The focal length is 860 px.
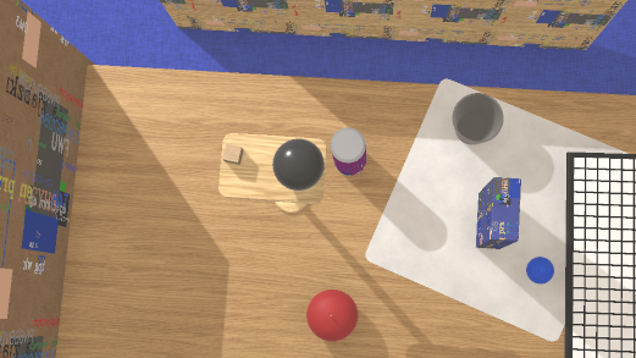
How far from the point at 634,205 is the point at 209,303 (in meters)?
0.696

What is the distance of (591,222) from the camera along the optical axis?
53.06 inches

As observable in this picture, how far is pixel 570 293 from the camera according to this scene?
133.7 centimetres

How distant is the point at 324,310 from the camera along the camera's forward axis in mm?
1299

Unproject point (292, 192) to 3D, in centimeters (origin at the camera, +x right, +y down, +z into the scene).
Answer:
(-3.4, 1.8, 112.6)

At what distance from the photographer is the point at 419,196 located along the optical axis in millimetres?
1388

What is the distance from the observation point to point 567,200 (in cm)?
136.4

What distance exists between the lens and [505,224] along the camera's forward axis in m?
1.196

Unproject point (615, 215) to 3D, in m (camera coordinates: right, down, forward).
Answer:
(0.471, 0.058, 1.347)

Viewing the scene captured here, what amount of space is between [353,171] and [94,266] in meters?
0.452

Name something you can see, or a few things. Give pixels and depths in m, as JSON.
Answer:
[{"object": "ball", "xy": [540, 270], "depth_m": 1.317}, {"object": "box", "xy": [498, 213], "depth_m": 1.199}, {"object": "can", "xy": [348, 150], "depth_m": 1.271}]

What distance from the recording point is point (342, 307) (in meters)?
1.301

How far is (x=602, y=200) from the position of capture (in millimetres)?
1352

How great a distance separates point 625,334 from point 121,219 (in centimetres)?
82.6
